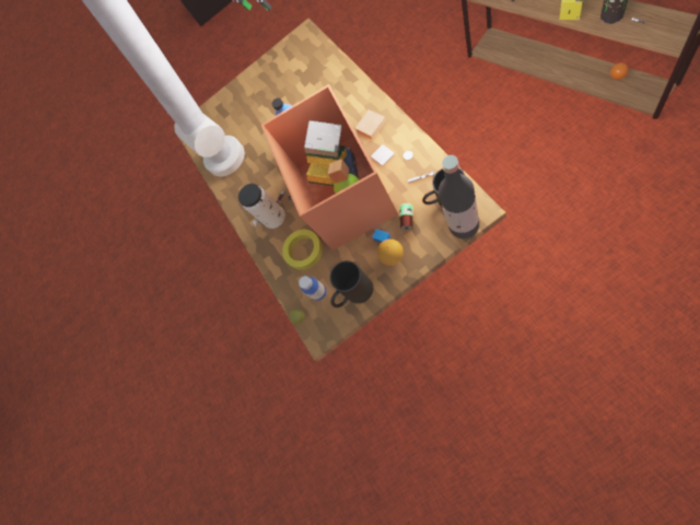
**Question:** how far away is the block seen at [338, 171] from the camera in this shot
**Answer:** 1132 mm

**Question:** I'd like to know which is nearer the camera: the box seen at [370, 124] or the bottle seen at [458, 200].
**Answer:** The bottle

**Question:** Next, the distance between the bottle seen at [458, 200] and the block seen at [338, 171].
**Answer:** 318 mm

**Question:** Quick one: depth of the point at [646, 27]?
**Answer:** 1530 mm

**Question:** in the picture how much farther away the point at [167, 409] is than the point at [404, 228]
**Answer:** 791 mm

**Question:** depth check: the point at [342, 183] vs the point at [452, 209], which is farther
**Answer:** The point at [342, 183]

